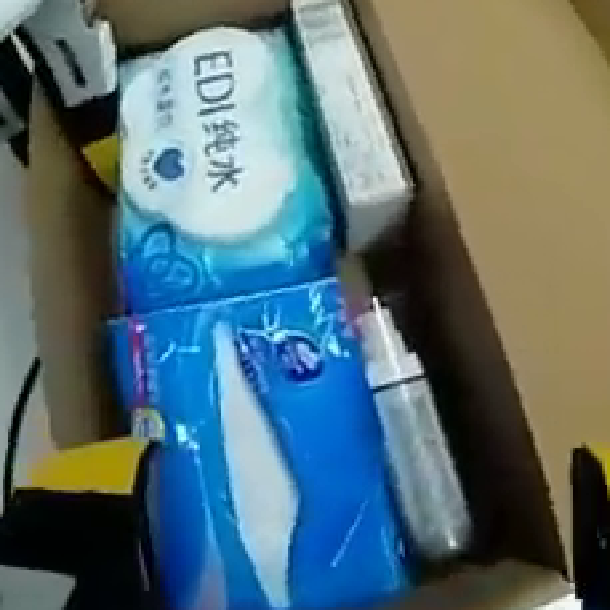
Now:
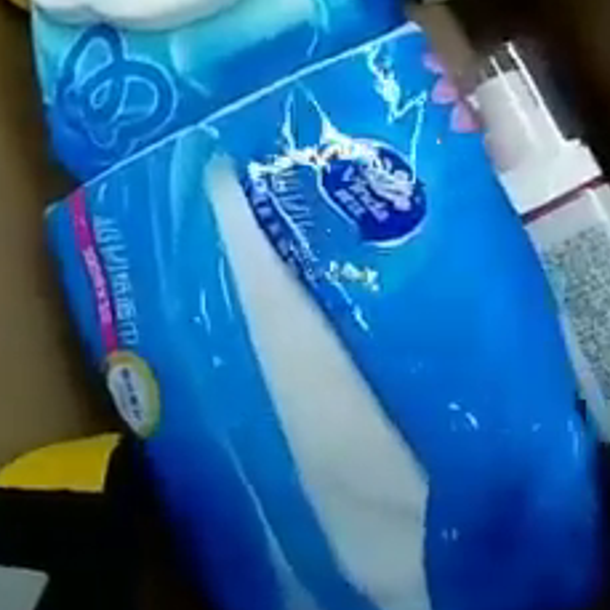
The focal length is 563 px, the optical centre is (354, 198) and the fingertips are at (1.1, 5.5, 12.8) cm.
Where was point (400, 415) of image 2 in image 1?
[293, 473]
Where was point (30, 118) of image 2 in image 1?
[91, 254]
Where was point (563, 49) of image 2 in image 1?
[417, 296]
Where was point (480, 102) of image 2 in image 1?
[362, 323]
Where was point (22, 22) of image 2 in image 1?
[106, 195]
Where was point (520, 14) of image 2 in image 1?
[402, 270]
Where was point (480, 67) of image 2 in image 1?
[368, 301]
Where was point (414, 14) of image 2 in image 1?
[339, 264]
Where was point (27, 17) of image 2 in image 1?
[113, 195]
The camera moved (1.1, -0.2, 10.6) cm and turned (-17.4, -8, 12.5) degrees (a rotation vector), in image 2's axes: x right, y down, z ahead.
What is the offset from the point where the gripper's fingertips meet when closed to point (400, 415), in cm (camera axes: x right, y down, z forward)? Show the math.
In image 1: (293, 473)
Lens distortion: too large to triangulate
Depth by eye ≈ 9.6 cm
Right of the camera ≈ 0.8 cm
Down from the camera ≈ 3.9 cm
Offset = (right, down, depth) - fingertips = (0.8, 3.9, 9.6) - (1.1, 5.5, 12.8) = (-0.3, -1.6, -3.2) cm
Between the fingers? maybe
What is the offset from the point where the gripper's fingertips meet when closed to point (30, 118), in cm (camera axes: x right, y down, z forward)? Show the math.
In image 1: (91, 254)
Lens distortion: too large to triangulate
Depth by eye ≈ 14.9 cm
Right of the camera ≈ -9.8 cm
Down from the camera ≈ -2.4 cm
Offset = (right, down, depth) - fingertips = (-9.8, -2.4, 14.9) - (1.1, 5.5, 12.8) = (-10.9, -7.9, 2.1) cm
Between the fingers? no
